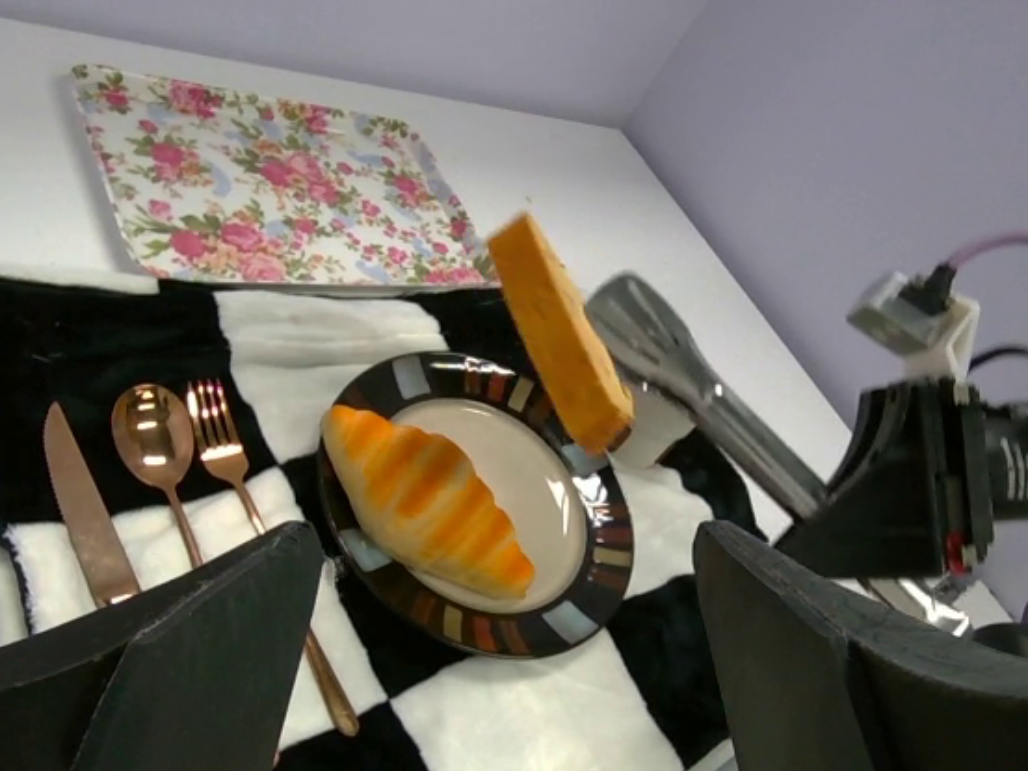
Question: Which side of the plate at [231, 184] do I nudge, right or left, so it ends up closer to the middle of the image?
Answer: left

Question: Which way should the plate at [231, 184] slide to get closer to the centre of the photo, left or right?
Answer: right

